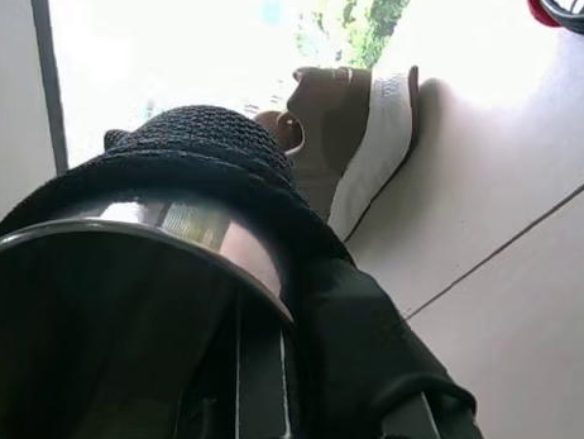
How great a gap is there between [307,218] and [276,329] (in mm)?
24

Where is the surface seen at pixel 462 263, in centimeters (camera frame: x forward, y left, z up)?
(29.4, -9.6, -2.6)

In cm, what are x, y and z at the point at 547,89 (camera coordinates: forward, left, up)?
(26.5, -12.7, 6.4)

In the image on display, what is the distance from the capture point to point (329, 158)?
436 millimetres

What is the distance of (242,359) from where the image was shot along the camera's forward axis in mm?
60

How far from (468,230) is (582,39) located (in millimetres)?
107

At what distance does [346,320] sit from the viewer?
6.3 centimetres

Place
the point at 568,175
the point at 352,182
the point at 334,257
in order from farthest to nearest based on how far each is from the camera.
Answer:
the point at 352,182
the point at 568,175
the point at 334,257

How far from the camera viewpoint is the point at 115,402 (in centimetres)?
10.2

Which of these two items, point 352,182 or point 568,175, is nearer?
point 568,175

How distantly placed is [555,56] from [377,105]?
15.3 centimetres

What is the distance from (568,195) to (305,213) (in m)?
0.184

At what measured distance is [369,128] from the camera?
1.358ft

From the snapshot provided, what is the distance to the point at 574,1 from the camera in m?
0.260

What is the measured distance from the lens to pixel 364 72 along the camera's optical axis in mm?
414

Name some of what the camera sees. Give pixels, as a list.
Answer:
- metal cup (115, 339)

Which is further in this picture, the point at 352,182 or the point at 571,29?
the point at 352,182

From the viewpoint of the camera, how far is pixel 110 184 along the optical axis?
73 millimetres
